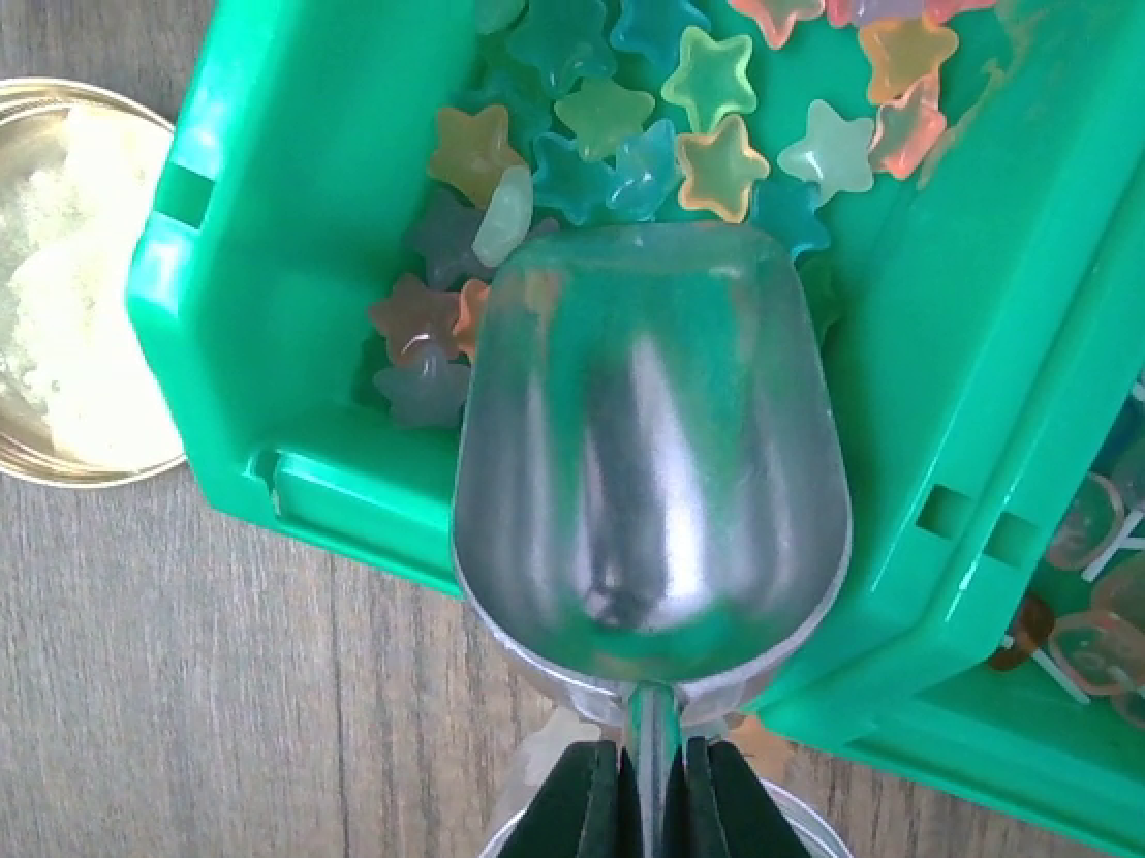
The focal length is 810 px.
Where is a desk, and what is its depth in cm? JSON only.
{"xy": [209, 786], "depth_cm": 20.2}
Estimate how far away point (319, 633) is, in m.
0.20
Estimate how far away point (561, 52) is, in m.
0.17
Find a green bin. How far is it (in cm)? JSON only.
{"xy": [224, 267], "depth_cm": 11.1}
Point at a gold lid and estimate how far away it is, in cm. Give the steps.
Pixel: (52, 280)
Edge pixels: (81, 83), (81, 486)
Size in the image = 486 - 83 = 403 px
Physical size: about 8.7 cm
Distance from the camera = focal length * physical size / size in the image = 810 * 8.7 / 403 = 17.5 cm
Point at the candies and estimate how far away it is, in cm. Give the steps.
Pixel: (718, 168)
Edge pixels: (681, 168), (769, 168)
Size in the image = 769 - 681 = 88 px
Physical size: about 1.9 cm
Distance from the camera = focal length * physical size / size in the image = 810 * 1.9 / 88 = 17.5 cm
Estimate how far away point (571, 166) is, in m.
0.17
